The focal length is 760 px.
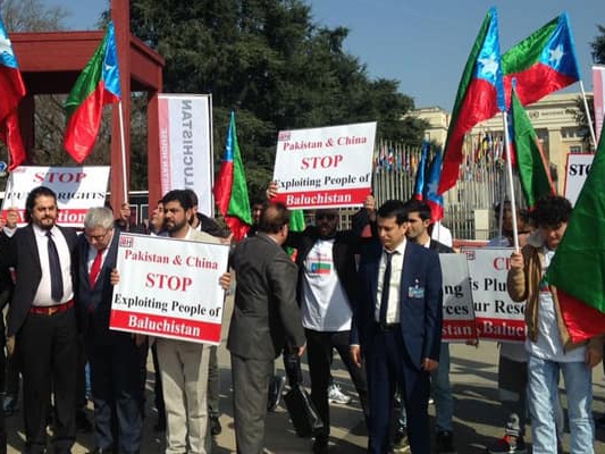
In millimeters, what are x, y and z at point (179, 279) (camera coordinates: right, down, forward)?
(-911, 392, 5616)

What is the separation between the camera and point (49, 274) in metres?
5.98

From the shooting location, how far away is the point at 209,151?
29.6 feet

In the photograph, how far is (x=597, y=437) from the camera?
22.2 ft

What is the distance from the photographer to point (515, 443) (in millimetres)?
6131

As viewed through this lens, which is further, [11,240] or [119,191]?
[119,191]

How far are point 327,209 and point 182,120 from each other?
2.99 m

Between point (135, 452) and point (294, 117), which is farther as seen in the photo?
point (294, 117)

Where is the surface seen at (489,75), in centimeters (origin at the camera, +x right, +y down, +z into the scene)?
(146, -118, 594)

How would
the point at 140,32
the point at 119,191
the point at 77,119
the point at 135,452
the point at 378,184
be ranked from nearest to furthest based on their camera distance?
1. the point at 135,452
2. the point at 77,119
3. the point at 119,191
4. the point at 378,184
5. the point at 140,32

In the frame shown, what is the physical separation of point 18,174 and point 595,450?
670 cm

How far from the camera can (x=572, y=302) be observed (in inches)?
192

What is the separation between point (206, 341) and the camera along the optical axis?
549 cm

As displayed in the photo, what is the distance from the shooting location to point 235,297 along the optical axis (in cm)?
572

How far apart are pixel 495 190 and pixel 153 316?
15.5 metres

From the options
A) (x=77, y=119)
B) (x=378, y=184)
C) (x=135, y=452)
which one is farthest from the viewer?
(x=378, y=184)

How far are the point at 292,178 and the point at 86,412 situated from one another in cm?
323

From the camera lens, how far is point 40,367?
5983 mm

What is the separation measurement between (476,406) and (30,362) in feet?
14.6

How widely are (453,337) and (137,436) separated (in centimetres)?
274

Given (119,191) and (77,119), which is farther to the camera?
(119,191)

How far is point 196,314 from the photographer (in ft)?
18.2

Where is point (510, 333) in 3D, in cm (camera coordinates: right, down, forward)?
(171, 87, 625)
